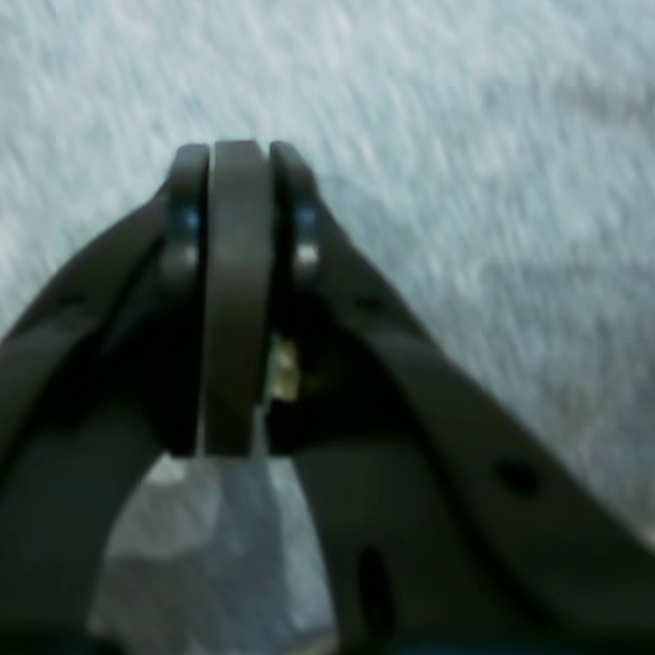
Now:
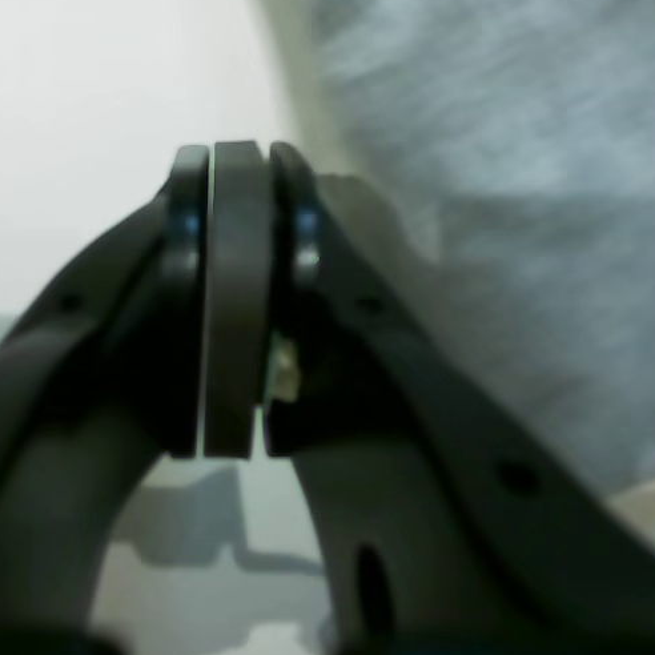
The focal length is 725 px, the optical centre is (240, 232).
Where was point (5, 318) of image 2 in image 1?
hidden
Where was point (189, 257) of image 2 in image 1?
on the gripper
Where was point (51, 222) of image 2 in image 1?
hidden
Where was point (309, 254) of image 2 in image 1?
on the gripper
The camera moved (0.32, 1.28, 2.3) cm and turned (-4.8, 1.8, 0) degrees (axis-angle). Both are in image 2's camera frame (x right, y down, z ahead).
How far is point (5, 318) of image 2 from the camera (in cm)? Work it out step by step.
Match in image 1: hidden, so can't triangulate
Depth ≈ 15.5 cm
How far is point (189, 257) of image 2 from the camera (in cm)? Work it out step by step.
Match in image 1: it moves with the camera, so can't triangulate
Depth ≈ 9.4 cm
